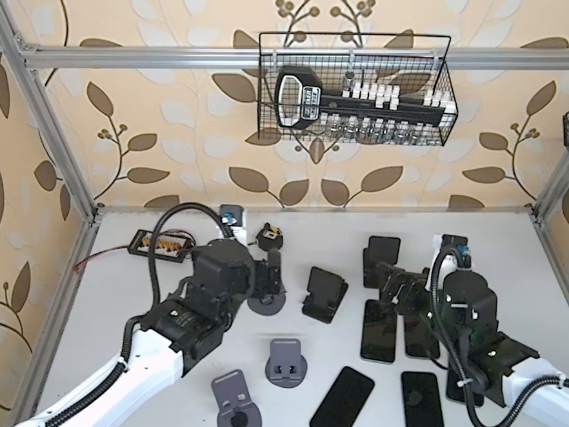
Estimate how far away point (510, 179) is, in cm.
119.3
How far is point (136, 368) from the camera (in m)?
0.512
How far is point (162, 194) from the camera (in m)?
1.240
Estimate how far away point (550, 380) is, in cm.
55.8
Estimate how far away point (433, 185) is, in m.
1.207
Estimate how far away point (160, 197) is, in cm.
124.2
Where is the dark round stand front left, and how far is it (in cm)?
(239, 419), 87.7 cm
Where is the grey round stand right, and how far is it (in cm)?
(286, 367), 90.0 cm
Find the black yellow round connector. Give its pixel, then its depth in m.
(267, 232), 1.147 m
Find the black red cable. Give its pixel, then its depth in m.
(108, 250), 1.149 m
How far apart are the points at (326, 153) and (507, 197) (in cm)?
49.5
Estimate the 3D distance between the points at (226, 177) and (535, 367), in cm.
82.4
